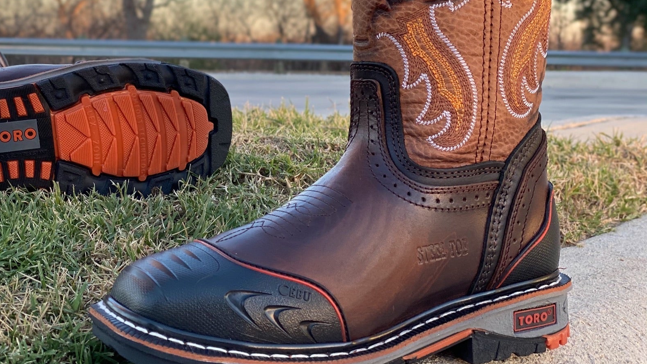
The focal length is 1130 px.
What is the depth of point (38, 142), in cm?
92.4
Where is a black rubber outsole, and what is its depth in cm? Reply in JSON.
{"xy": [225, 351], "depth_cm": 65.1}
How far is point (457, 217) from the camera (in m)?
0.695
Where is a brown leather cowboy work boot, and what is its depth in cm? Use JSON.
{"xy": [27, 120], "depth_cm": 91.9}
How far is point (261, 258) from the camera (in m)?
0.675
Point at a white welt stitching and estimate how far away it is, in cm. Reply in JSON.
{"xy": [322, 354], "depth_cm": 66.3}
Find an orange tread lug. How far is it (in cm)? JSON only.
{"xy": [132, 133], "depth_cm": 93.9}
